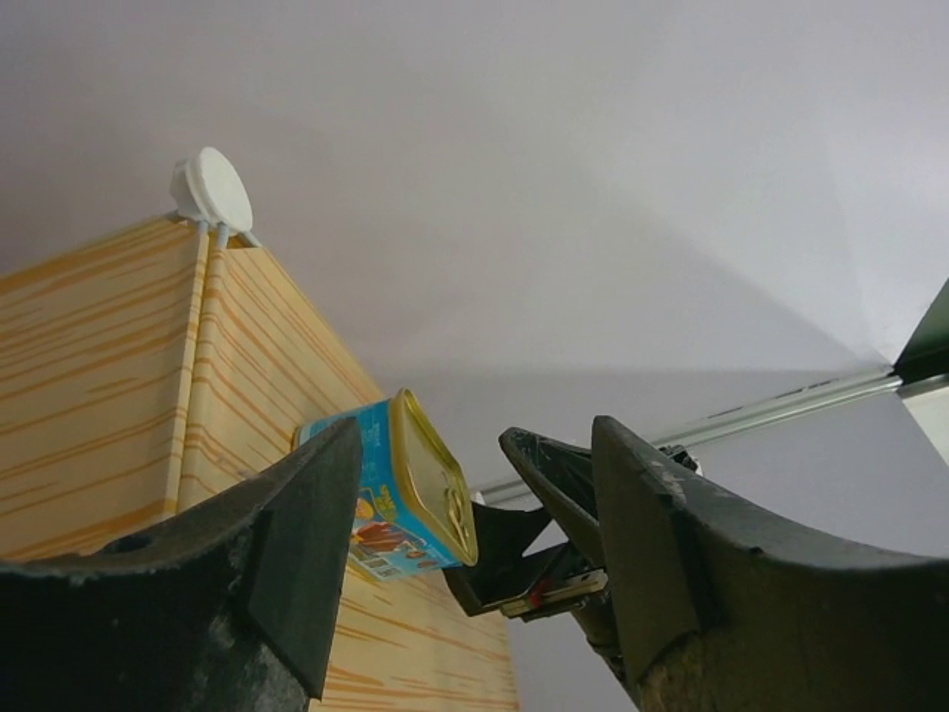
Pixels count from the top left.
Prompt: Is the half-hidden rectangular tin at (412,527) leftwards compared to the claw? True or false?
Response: true

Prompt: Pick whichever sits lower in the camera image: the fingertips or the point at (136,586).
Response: the point at (136,586)

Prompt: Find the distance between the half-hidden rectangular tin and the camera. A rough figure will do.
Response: ~23 cm

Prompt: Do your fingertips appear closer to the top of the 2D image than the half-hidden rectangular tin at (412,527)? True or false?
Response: true

